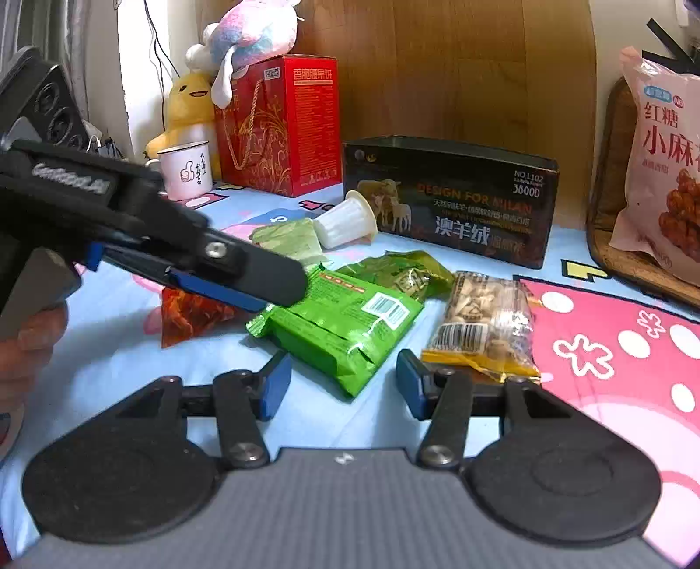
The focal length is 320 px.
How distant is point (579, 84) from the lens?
0.249 m

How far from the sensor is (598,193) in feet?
1.000

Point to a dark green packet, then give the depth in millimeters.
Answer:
[406, 272], 213 millimeters

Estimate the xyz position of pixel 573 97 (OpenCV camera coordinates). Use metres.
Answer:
(0.273, -0.215, 0.265)

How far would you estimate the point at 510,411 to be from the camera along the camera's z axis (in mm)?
69

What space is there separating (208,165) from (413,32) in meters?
0.372

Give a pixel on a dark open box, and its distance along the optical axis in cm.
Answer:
[455, 201], 25.7 cm

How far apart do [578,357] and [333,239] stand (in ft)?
0.676

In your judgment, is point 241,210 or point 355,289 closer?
point 355,289

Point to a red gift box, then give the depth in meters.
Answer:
(280, 127), 0.392 meters

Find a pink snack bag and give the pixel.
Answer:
(660, 174)

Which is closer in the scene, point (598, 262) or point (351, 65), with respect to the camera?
point (598, 262)

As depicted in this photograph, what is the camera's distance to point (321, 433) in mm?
134

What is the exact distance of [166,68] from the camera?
2.061 ft

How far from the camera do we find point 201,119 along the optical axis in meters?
0.483

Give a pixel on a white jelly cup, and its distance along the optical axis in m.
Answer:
[345,221], 0.271 m

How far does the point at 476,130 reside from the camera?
1.212 feet

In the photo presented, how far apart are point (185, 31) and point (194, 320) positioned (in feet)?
2.581

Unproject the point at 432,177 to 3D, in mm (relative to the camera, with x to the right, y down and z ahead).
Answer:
(77, -87, 260)

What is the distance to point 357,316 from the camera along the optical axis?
17.1cm

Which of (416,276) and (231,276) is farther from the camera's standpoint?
(416,276)

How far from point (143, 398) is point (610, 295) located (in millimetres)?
300

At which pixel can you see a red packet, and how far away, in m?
(192, 310), 0.199 m
